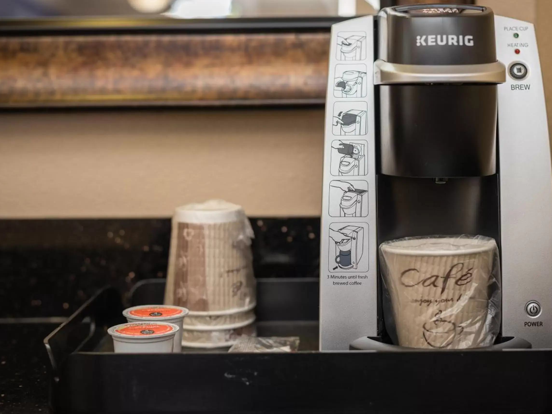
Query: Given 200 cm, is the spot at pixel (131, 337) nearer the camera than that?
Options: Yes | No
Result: Yes
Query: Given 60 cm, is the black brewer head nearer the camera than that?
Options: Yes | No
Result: No
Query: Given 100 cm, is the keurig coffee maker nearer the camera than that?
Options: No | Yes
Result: Yes
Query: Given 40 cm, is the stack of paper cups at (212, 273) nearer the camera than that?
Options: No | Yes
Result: No
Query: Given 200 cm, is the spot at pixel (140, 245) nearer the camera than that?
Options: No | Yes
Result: Yes
